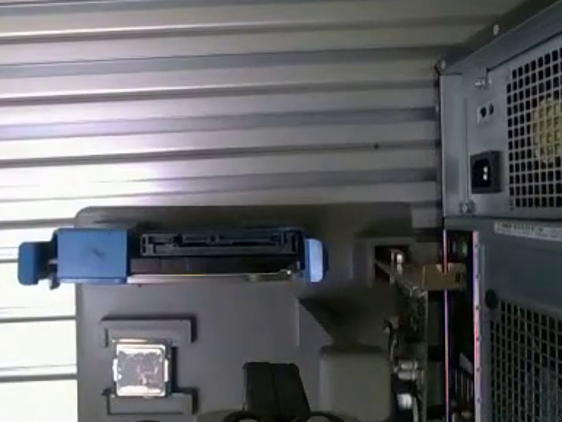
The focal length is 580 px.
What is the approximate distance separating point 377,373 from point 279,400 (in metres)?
0.111

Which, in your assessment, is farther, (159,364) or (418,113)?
(418,113)

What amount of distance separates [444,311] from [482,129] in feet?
0.379

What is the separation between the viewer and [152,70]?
0.369 metres

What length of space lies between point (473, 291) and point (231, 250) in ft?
0.577

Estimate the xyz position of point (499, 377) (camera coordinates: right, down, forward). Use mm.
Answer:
(115, 88, 312)

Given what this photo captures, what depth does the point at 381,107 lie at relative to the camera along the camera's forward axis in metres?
0.384

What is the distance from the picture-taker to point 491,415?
0.319m

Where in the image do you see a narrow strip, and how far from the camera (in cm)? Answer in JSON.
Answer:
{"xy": [394, 333], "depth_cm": 33.4}

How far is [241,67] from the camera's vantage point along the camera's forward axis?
37.5 centimetres

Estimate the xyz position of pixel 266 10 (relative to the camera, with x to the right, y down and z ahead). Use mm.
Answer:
(-10, -129, 376)

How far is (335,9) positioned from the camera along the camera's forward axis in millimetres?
381

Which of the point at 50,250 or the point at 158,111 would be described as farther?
the point at 158,111

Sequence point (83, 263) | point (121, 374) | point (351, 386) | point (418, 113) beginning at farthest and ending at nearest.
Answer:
point (418, 113) → point (121, 374) → point (351, 386) → point (83, 263)

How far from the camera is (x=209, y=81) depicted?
0.373 m

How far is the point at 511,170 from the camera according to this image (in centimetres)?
32.3

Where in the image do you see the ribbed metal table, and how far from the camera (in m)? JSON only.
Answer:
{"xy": [171, 59], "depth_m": 0.370}

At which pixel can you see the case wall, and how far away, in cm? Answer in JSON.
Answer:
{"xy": [549, 291], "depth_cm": 26.3}

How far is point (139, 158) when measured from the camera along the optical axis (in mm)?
368

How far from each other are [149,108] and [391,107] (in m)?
0.157
